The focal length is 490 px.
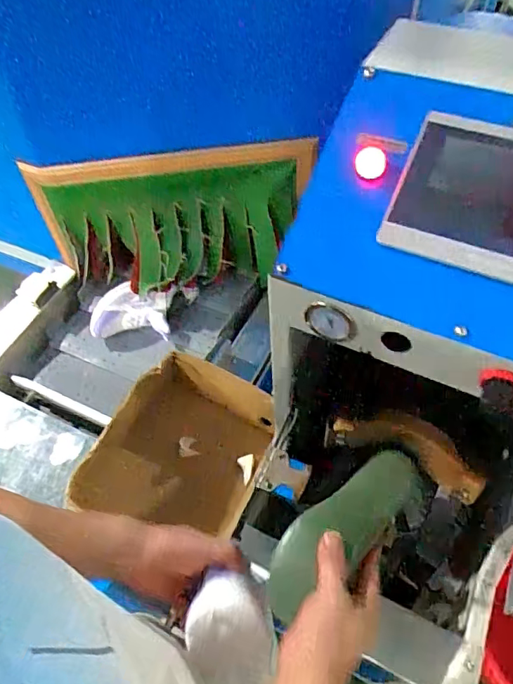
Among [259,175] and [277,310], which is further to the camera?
[259,175]

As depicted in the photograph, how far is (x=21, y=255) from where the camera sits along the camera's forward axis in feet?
4.111

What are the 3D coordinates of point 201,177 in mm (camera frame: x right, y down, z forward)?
(-116, -348, 1040)

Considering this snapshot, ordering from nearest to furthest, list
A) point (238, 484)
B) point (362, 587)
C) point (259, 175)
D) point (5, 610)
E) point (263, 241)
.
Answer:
point (5, 610), point (362, 587), point (238, 484), point (259, 175), point (263, 241)

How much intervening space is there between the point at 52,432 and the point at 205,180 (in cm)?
59.7

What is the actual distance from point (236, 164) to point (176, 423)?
526 mm

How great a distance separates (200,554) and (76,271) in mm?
841

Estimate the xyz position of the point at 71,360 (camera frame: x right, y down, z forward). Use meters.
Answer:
(-0.413, 0.042, 1.100)

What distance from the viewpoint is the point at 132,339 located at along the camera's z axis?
110.1cm

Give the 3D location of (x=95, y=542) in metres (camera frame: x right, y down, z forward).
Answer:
(-0.175, 0.218, 0.536)

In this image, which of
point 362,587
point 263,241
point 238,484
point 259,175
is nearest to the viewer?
point 362,587

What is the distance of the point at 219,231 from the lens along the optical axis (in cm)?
111.2

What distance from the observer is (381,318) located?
466 millimetres

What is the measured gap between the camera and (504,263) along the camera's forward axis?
0.437 m

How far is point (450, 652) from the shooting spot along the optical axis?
655mm

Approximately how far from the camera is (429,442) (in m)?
0.644

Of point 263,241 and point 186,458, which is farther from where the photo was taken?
point 263,241

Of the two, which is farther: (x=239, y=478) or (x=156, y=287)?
(x=156, y=287)

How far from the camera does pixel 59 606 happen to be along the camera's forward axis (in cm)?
34.3

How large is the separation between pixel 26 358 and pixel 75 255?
258mm

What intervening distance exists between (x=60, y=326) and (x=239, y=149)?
560 mm

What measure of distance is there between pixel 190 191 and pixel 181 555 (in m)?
0.769

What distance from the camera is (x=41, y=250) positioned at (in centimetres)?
120.1
